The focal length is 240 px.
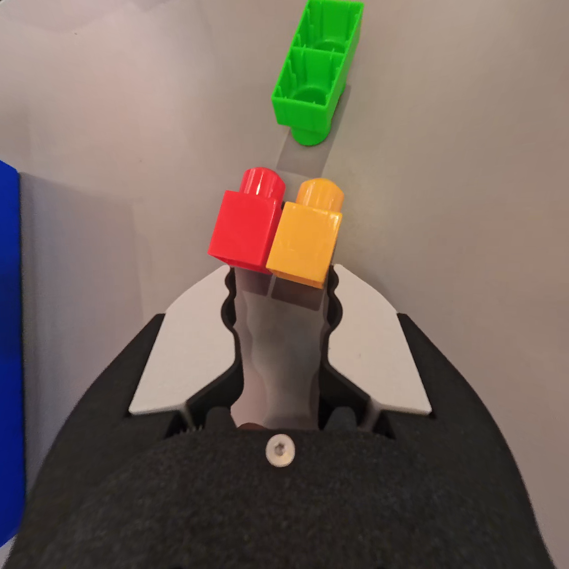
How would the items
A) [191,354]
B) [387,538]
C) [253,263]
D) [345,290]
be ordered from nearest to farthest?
[387,538] → [191,354] → [345,290] → [253,263]

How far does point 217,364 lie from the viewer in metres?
0.072

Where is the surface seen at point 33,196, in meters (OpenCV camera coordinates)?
(-0.204, -0.071, 0.194)

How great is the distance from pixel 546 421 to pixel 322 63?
226mm

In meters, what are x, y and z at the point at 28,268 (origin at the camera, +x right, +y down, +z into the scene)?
(-0.200, -0.012, 0.186)

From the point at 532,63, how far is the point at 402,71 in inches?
2.98

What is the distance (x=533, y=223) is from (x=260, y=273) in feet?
0.532

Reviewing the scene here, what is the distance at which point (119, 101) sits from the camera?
19.3 centimetres

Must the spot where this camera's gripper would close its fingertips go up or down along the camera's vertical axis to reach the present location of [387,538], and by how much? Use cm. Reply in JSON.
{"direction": "down", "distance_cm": 5.0}

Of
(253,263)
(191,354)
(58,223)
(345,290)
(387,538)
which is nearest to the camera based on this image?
(387,538)

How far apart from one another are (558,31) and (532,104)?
0.168 ft

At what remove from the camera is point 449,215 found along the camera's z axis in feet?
0.473

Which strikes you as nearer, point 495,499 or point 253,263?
point 495,499

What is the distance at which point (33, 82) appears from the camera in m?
0.210

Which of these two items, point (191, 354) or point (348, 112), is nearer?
point (191, 354)

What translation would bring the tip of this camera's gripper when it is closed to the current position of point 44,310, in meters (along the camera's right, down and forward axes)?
(-0.179, 0.029, 0.036)

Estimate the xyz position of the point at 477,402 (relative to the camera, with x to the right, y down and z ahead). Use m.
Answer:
(0.050, 0.031, 0.062)

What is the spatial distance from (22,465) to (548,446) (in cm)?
32.0

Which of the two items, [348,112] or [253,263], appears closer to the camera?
[253,263]

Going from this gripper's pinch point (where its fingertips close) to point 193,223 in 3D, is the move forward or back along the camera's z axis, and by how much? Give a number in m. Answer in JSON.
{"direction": "forward", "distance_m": 0.027}

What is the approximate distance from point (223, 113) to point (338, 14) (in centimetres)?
9.1

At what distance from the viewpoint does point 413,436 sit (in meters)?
0.055

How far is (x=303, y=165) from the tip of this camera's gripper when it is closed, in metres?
0.076

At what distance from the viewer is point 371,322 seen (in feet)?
0.285

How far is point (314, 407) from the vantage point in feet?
0.468

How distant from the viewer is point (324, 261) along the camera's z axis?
0.397ft

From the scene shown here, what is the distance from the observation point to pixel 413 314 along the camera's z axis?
141 mm
